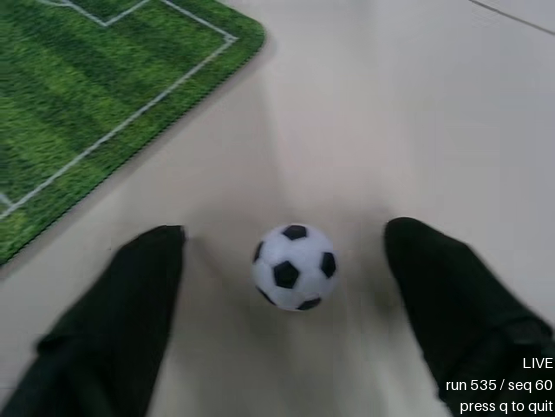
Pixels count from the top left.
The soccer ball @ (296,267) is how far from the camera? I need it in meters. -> 0.08
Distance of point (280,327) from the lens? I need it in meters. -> 0.09
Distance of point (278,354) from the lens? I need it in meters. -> 0.09
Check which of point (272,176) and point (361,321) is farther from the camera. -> point (272,176)
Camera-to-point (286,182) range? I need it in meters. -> 0.12
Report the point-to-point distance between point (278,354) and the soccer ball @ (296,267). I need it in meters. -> 0.03
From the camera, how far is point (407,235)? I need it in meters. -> 0.09
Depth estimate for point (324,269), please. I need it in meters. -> 0.09
